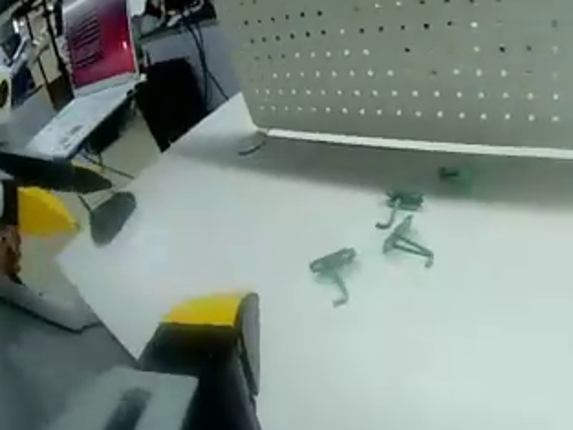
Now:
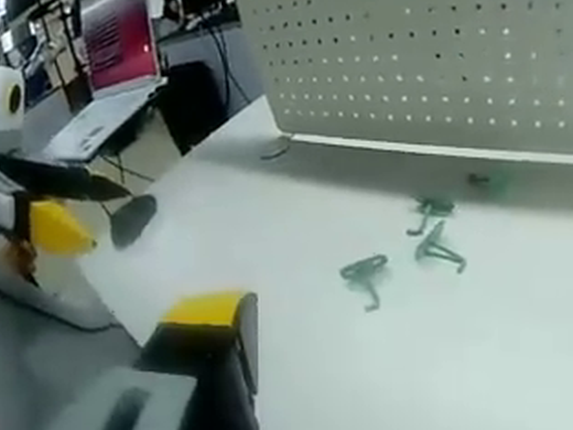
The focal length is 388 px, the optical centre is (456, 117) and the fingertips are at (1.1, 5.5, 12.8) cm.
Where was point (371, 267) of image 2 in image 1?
[340, 260]
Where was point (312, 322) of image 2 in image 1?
[283, 317]
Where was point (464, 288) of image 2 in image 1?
[436, 283]
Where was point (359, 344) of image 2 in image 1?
[335, 339]
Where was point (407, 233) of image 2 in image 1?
[376, 226]
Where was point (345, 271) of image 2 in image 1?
[313, 265]
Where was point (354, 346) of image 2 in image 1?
[329, 341]
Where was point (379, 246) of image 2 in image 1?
[348, 239]
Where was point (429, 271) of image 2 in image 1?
[397, 265]
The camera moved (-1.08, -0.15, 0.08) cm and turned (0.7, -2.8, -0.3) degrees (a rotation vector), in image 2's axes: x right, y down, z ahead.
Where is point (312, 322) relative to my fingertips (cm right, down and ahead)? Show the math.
Same point in image 1: (283, 317)
Lens distortion: too large to triangulate
Estimated depth ≈ 27.6 cm
Right of the camera ≈ -12.1 cm
Down from the camera ≈ 17.2 cm
Offset = (right, down, depth) − fingertips = (-12.1, 17.2, 27.6) − (1.1, 5.5, 12.8) = (-13.2, 11.7, 14.8) cm
If I closed now, would that point be between the fingertips? no
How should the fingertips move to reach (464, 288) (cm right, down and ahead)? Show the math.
Same point in image 1: (436, 283)
Lens distortion: too large to triangulate
Estimated depth ≈ 29.7 cm
Right of the camera ≈ 0.6 cm
Down from the camera ≈ 14.0 cm
Offset = (right, down, depth) − fingertips = (0.6, 14.0, 29.7) − (1.1, 5.5, 12.8) = (-0.5, 8.5, 16.9) cm
If I closed now, would that point be between the fingertips? no
